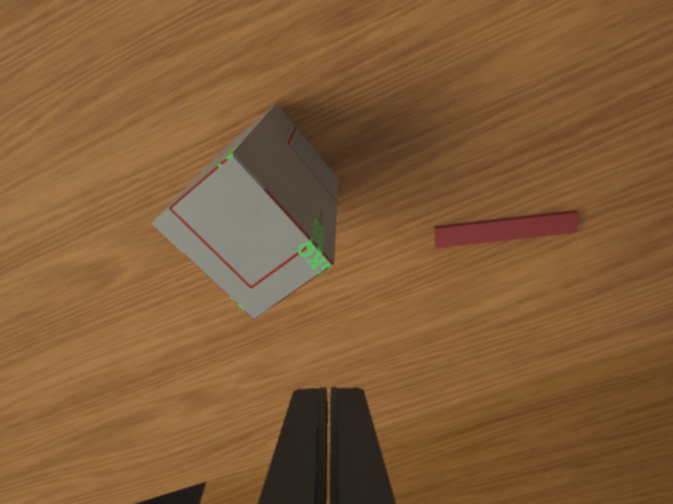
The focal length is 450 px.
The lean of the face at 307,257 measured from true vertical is 90 deg.
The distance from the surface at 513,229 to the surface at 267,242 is 7 inches.
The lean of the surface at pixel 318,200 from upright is 0 deg.
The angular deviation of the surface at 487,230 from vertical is 90 deg.
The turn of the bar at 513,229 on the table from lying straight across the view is 8 deg.
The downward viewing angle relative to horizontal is 63 deg.
